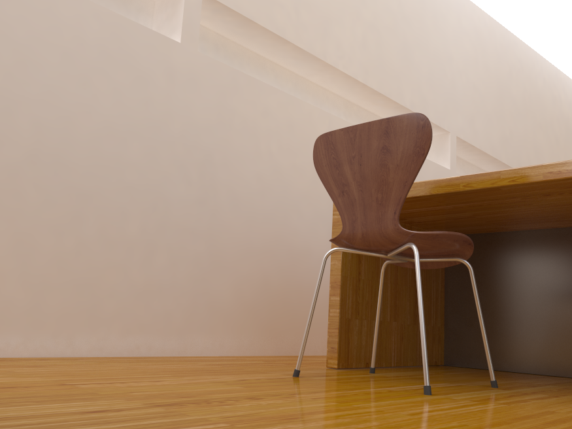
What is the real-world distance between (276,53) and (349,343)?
5.19 ft

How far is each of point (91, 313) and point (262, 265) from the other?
2.65 ft

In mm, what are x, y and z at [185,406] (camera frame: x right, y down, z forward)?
(-166, 317, 958)

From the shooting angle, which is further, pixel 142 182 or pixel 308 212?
pixel 308 212

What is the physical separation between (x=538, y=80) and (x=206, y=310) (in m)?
4.24

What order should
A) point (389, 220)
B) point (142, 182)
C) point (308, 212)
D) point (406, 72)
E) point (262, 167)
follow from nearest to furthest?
point (389, 220)
point (142, 182)
point (262, 167)
point (308, 212)
point (406, 72)

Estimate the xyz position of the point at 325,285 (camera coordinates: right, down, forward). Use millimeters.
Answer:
(195, 346, 2820)

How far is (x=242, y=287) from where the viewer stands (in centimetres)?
243

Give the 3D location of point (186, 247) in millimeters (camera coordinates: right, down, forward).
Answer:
(-382, 127, 2239)

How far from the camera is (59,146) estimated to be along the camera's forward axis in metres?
1.91

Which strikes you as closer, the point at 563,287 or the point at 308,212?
the point at 563,287

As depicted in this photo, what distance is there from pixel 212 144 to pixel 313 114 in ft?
2.25

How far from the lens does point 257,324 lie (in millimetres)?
2473

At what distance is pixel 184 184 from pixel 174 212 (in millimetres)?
124

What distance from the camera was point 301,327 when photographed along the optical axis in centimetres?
267

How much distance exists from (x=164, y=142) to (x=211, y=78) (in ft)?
1.25

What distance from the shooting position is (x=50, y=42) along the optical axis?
1917mm

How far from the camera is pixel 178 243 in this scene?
2.21 metres

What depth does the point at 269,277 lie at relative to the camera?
2.55 metres

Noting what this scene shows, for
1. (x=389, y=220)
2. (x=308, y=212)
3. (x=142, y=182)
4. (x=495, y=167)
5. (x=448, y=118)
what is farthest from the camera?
(x=495, y=167)

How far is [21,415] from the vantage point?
803mm

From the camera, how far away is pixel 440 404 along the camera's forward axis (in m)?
1.15

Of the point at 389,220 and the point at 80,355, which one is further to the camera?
the point at 80,355
